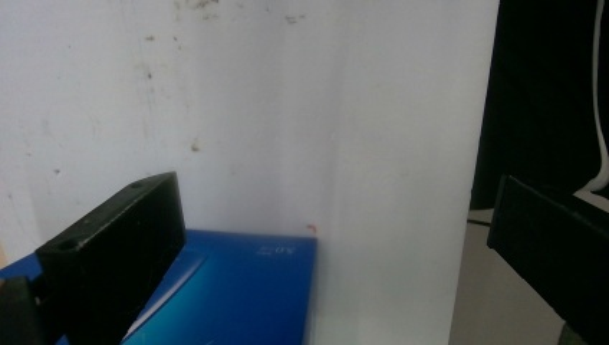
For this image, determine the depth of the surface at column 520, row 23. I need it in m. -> 0.32 m.
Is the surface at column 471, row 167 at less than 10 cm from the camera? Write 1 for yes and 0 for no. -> 0
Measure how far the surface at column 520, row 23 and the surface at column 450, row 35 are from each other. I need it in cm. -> 13 cm.
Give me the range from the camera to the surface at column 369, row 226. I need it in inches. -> 12 in.
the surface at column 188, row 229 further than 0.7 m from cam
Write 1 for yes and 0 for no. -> 0
